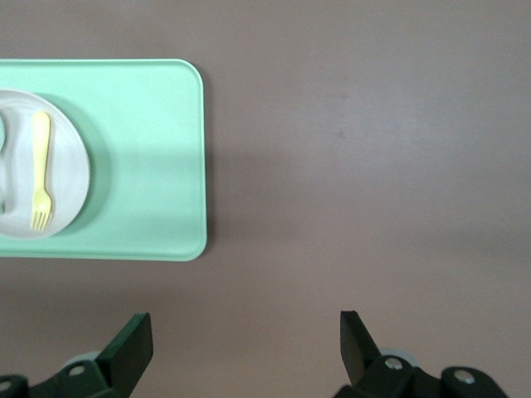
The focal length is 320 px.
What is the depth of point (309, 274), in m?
0.447
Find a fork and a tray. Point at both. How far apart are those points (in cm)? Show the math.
Fork: pixel (41, 211), depth: about 43.8 cm
Tray: pixel (133, 109), depth: about 41.8 cm
Gap in the image plane: about 19.1 cm
Depth gap = 43.8 - 41.8 = 2.0 cm
Total distance = sqrt(gap in the image plane^2 + depth gap^2) = sqrt(19.1^2 + 2.0^2) = 19.2 cm
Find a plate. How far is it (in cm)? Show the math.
Position in the image: (69, 169)
Edges: (44, 99), (44, 237)
Size in pixels = 237 - 99 = 138 px
Physical size: about 18.4 cm
Distance = focal length * physical size / size in pixels = 320 * 18.4 / 138 = 42.7 cm
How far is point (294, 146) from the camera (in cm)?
41.7
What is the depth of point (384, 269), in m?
0.440
